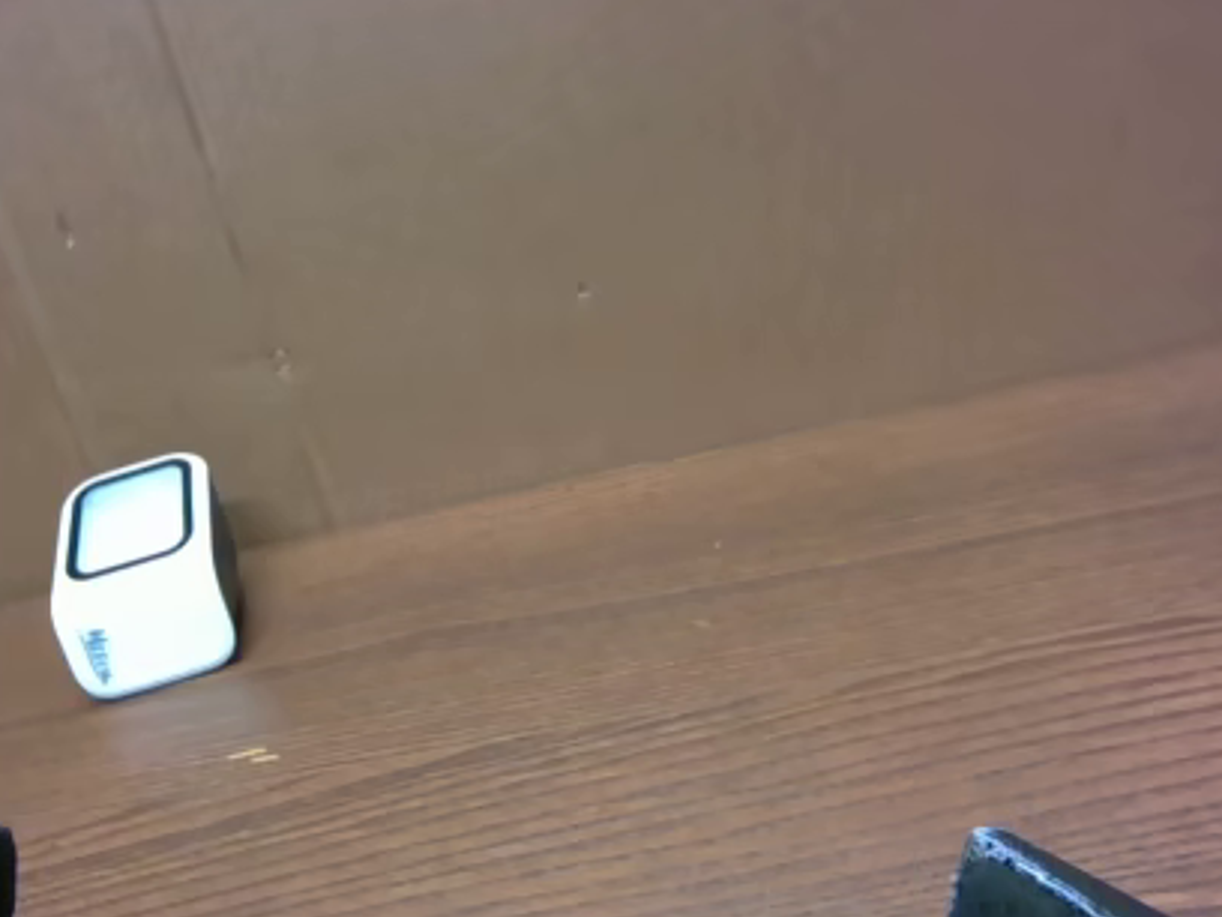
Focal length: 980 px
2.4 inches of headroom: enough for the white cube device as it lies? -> nope
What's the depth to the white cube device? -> 20.2 inches
